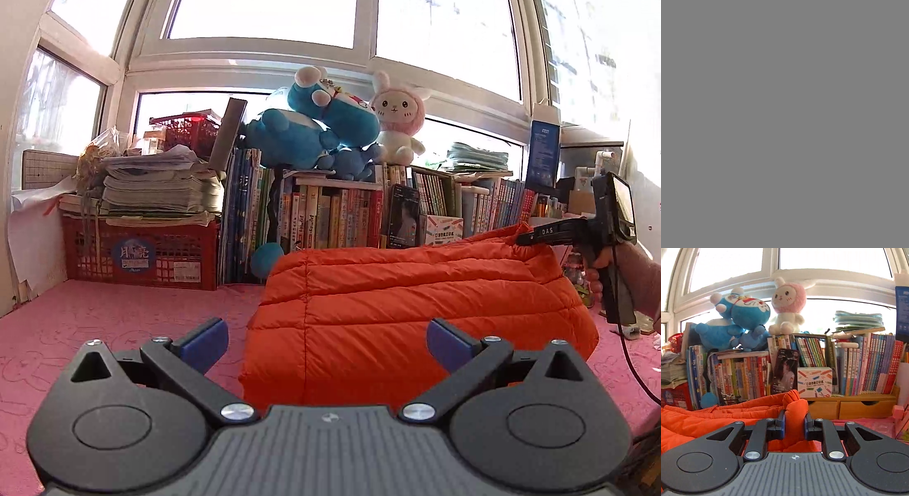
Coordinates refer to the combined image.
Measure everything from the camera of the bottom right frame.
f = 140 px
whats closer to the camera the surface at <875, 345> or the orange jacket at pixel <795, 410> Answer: the orange jacket at pixel <795, 410>
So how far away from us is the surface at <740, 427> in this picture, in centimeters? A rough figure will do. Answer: 8 centimeters
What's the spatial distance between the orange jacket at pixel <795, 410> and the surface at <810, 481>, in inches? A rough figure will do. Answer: 3 inches
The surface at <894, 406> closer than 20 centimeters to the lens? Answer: nope
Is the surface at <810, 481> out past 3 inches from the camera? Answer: nope
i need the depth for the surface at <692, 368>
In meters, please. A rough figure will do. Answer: 0.51 meters
